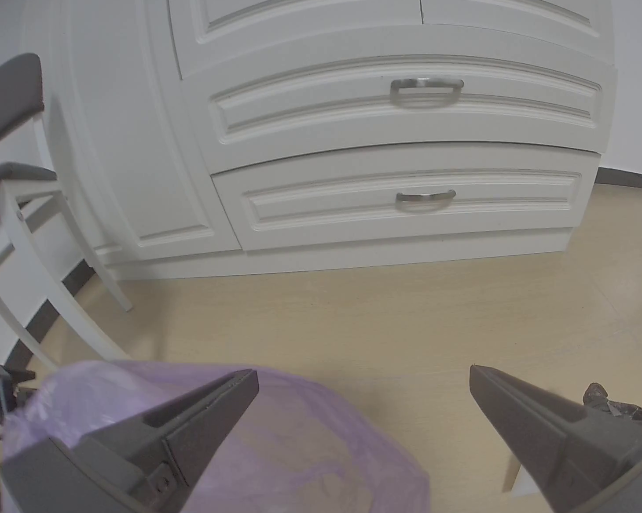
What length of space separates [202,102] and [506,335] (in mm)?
653

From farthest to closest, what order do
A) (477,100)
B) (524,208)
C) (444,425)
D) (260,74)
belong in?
(524,208) > (260,74) > (477,100) > (444,425)

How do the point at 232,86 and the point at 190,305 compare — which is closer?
the point at 232,86

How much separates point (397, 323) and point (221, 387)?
13.89 inches

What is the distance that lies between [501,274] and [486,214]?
14.0cm

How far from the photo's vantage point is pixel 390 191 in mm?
384

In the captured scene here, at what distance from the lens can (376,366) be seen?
0.322 metres

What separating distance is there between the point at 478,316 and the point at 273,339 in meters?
0.374

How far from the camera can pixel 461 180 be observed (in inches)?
13.53

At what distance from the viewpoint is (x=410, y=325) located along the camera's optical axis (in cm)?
36.4

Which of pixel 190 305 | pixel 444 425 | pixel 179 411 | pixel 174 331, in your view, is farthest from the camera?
pixel 190 305

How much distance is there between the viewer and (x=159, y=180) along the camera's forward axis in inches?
17.55

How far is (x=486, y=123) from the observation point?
272 millimetres

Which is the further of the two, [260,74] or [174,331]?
[174,331]

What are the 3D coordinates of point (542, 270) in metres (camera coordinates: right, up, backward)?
(0.488, -0.030, -0.364)

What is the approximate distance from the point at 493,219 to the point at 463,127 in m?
0.197

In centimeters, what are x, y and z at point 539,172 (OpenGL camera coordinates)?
(39.9, 16.2, -29.2)

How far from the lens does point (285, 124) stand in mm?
343

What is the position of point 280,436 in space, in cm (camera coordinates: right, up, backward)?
(-6.5, -25.0, -27.0)

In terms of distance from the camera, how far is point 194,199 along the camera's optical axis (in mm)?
461

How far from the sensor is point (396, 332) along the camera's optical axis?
1.182 ft

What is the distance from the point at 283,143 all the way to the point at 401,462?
49.1cm

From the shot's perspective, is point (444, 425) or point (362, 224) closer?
point (444, 425)
